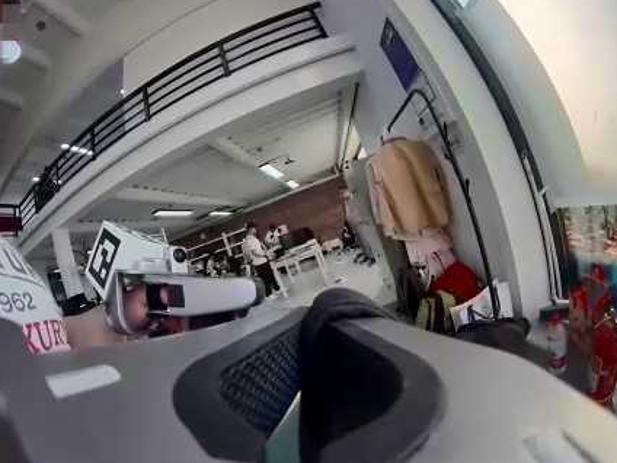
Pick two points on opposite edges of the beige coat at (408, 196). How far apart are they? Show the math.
True size ≈ 73.5 cm
Edge pixels: (396, 140), (417, 234)
Size in the image = √((417 - 396)² + (234 - 140)²) = 96 px
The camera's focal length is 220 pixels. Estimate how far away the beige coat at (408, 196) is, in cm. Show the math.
Depth = focal length × true size / size in the image = 220 × 73.5 / 96 = 168.4 cm
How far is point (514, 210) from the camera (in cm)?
97.9
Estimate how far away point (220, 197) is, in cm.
587.0
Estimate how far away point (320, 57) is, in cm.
214.9
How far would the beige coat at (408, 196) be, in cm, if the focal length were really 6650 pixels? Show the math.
Depth = focal length × true size / size in the image = 6650 × 73.5 / 96 = 5091.4 cm
